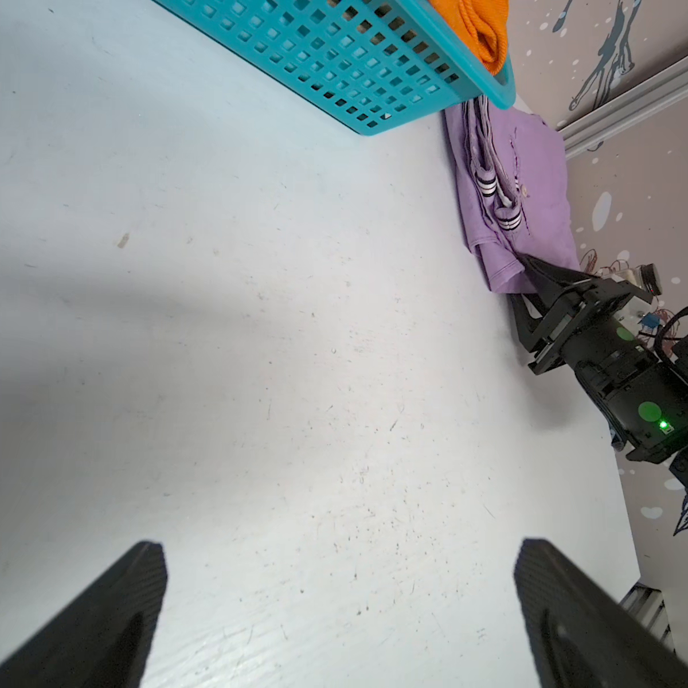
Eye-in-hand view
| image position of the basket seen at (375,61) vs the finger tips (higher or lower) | Higher. |
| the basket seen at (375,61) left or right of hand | Right. |
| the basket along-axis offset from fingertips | 21.8 centimetres. |
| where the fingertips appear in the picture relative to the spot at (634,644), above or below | Above. |
